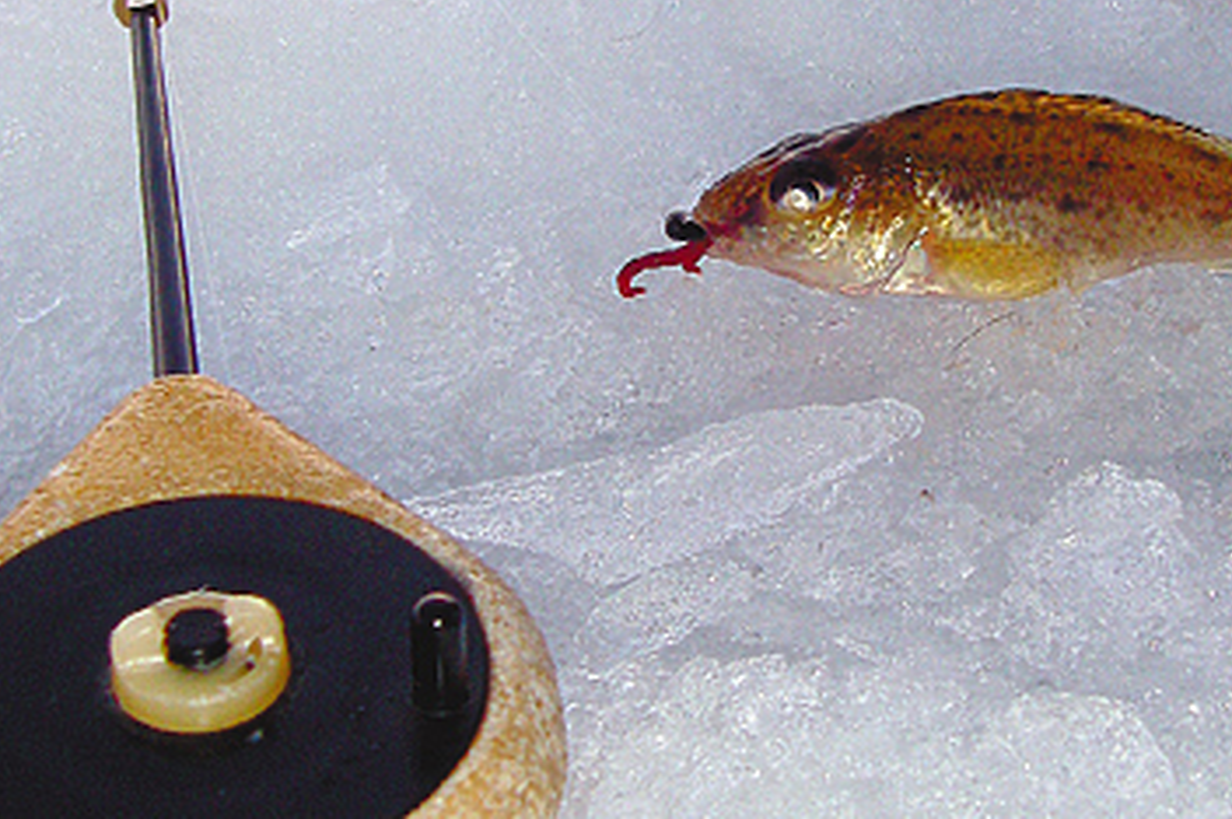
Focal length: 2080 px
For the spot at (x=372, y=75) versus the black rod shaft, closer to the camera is the black rod shaft.
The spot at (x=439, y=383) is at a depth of 27 cm.
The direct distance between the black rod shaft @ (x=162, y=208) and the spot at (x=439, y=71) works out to 7 cm.
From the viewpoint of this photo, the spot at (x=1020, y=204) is 25 cm away.
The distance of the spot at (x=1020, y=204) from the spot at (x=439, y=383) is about 8 cm.
